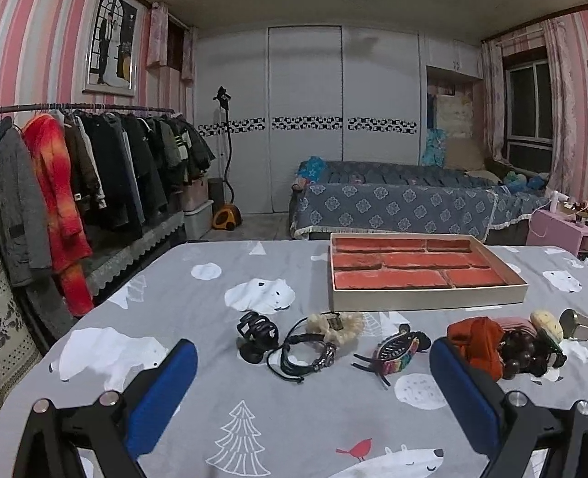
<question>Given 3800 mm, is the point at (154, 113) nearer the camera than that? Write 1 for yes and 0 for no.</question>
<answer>1</answer>
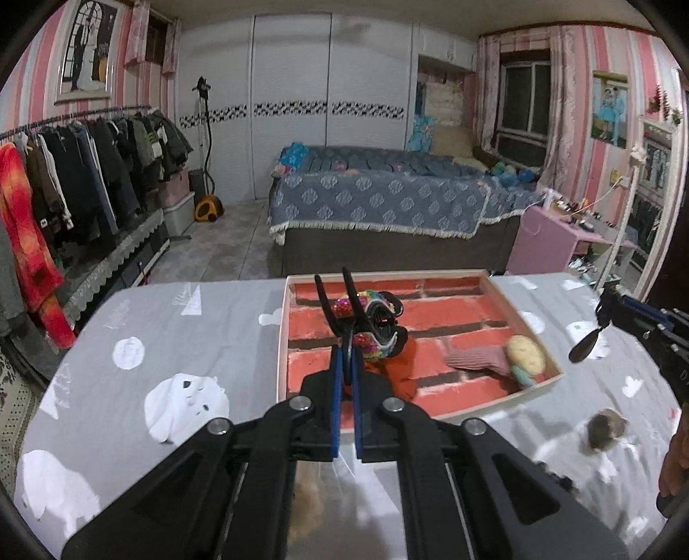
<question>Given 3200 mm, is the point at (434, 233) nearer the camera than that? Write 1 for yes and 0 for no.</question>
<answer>1</answer>
